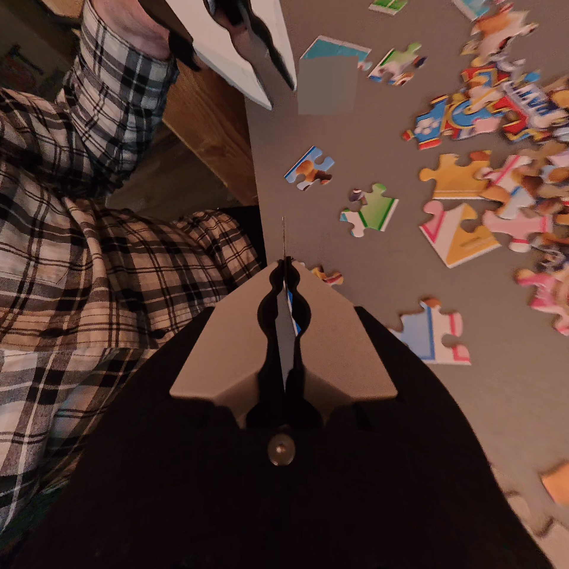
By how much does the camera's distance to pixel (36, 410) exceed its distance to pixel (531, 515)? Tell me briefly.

Close to 4.9 cm.

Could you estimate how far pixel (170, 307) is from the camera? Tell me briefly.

I'd estimate 26.8 cm.

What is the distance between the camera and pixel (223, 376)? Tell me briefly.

Approximately 6.8 cm.

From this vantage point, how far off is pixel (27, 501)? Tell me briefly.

Close to 18.6 cm.

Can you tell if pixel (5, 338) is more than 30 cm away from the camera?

Nope.

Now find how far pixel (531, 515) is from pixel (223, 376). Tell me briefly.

18.9 cm

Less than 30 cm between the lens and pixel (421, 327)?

Yep.

